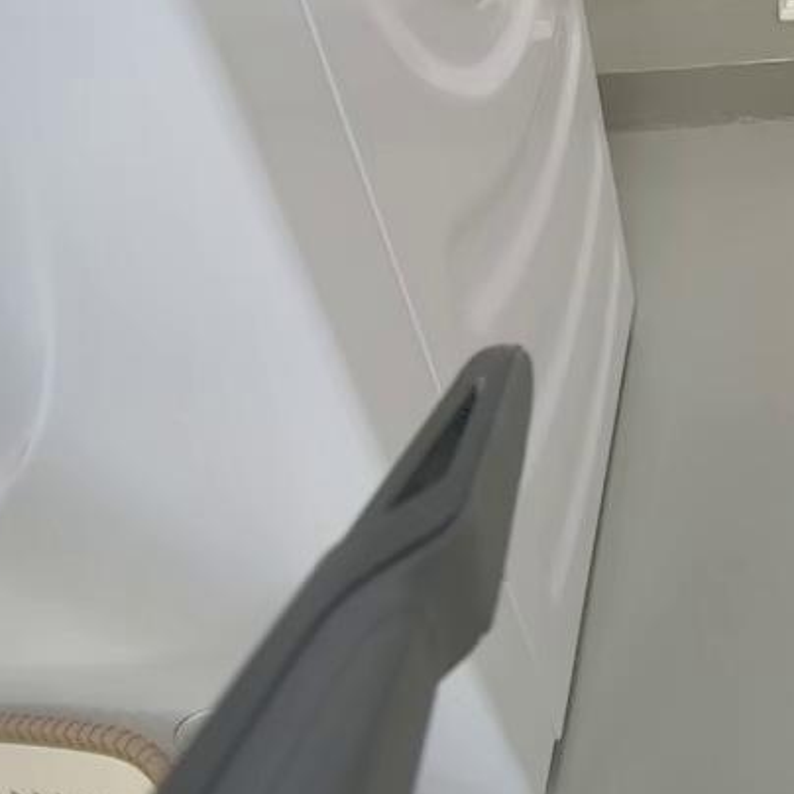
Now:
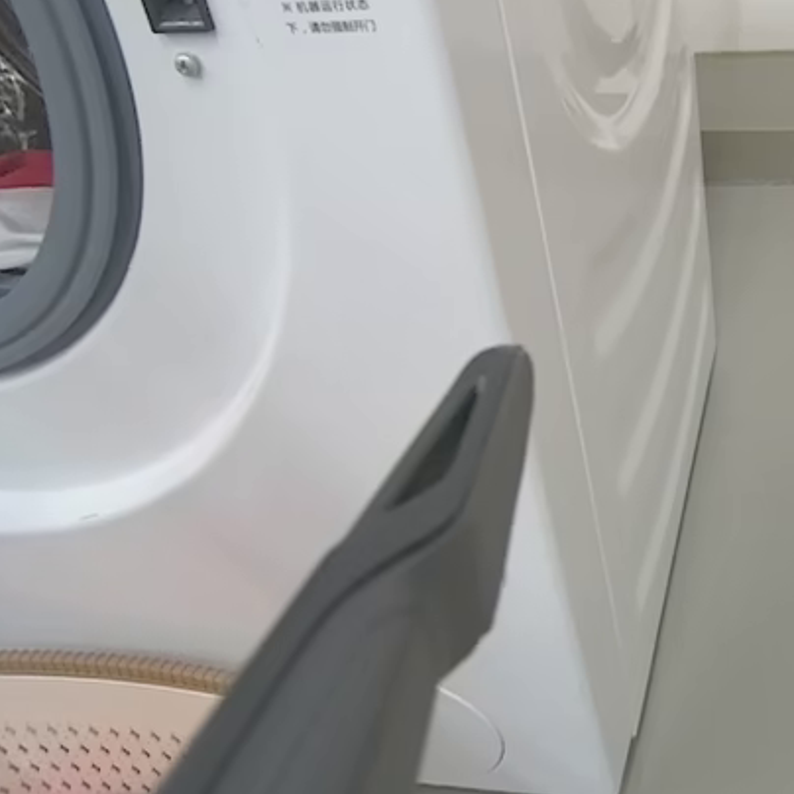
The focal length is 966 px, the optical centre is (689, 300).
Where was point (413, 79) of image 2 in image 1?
[151, 24]
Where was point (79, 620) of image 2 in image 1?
out of view
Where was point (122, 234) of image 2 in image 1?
out of view
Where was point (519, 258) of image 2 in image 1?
[337, 236]
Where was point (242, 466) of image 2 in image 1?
[49, 501]
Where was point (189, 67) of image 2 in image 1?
out of view
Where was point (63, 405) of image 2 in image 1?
out of view
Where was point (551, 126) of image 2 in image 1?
[374, 75]
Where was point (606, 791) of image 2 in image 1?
out of view
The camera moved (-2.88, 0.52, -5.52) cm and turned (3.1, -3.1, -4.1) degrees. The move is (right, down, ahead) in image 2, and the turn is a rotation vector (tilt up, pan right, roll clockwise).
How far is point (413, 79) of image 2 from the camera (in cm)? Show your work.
Match in image 1: (151, 24)
Lens distortion: small
With the camera's turn undone = (151, 24) rotated by (-3.1, 3.1, 4.1) degrees = (243, 52)
Shift in x = 243 - 413 = -170 px
Pixels from centre = 243 - 689 = -446 px
Depth = (focal length × move right - pixels from centre × move ahead) / shift = (966 × (-2.88) - (-446) × (-5.52)) / (-170) = (-2782.08 - 2461.92) / (-170) = -5244 / (-170) = 30.8 cm
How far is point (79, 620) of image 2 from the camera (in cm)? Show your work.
Match in image 1: out of view, so can't triangulate
Depth ≈ 50.9 cm
